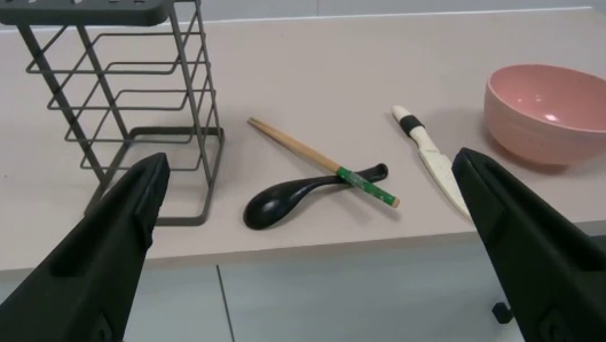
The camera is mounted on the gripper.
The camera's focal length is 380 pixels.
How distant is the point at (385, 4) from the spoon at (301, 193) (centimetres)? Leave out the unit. 61.2
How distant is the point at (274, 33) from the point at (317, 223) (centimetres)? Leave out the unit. 50.1
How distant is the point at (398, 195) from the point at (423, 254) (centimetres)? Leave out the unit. 6.5
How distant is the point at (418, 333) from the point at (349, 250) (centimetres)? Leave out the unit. 25.9
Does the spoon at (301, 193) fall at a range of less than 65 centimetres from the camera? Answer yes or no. yes
